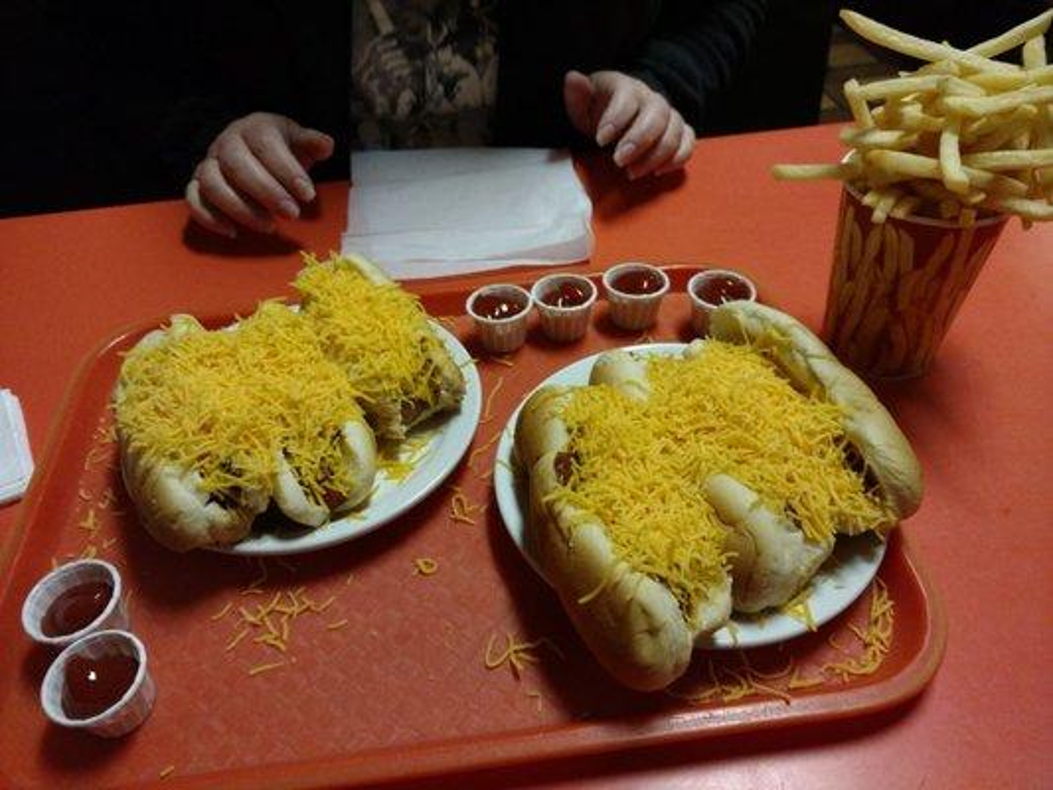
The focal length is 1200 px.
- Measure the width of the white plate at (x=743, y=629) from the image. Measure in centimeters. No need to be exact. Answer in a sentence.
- From the image, the width of the white plate at (x=743, y=629) is estimated at 17 centimetres.
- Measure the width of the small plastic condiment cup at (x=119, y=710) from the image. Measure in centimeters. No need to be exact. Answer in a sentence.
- From the image, the width of the small plastic condiment cup at (x=119, y=710) is estimated at 5 centimetres.
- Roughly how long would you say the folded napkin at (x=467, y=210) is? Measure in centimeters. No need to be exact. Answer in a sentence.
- The physical length of the folded napkin at (x=467, y=210) comes to roughly 16 centimetres.
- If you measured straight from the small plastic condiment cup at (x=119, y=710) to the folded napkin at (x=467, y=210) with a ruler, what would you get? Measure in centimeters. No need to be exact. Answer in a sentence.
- As the crow flies, the small plastic condiment cup at (x=119, y=710) to the folded napkin at (x=467, y=210) is 40 centimetres.
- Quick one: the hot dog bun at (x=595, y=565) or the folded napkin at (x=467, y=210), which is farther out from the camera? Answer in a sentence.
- Between the folded napkin at (x=467, y=210) and the hot dog bun at (x=595, y=565), the object deeper in the scene is the folded napkin.
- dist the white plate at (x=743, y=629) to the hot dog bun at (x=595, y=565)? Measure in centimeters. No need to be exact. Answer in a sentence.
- The hot dog bun at (x=595, y=565) lies at a distance from the white plate at (x=743, y=629) of about 7 centimetres.
